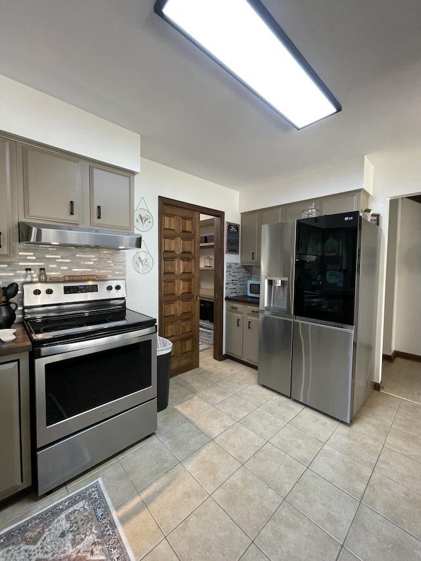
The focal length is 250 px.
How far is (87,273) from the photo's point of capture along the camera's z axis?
2.21 m

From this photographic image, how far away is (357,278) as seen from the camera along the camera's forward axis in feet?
6.79

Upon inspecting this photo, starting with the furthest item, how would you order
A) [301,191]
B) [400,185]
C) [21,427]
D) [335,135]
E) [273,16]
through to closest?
[301,191]
[400,185]
[335,135]
[21,427]
[273,16]

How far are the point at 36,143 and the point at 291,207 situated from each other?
2.72 m

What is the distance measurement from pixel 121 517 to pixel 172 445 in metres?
0.58

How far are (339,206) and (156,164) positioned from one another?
211 cm

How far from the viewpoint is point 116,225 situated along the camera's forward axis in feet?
7.01

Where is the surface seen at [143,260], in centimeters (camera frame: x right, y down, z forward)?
(-73, -22, 268)

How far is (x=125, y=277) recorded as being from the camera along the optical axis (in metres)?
2.47

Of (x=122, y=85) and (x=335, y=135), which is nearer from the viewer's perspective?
(x=122, y=85)

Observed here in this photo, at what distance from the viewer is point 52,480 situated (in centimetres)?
150

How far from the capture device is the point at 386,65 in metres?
1.38

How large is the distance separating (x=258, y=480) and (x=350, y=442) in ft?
2.95

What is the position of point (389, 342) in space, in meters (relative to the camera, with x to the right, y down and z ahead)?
(2.69, 0.94, 3.69)

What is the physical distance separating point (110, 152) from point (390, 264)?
12.9 feet

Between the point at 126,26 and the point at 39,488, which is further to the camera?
the point at 39,488

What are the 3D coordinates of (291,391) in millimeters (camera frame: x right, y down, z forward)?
(847, 1169, 2586)

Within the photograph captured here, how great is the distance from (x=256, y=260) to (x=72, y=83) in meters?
2.77

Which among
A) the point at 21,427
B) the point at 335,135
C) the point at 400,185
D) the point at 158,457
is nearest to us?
the point at 21,427

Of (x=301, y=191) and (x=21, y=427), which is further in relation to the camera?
(x=301, y=191)

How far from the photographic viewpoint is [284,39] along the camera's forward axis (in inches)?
47.0

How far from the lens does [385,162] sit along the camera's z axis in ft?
8.69

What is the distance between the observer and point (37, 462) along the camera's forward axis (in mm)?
1444
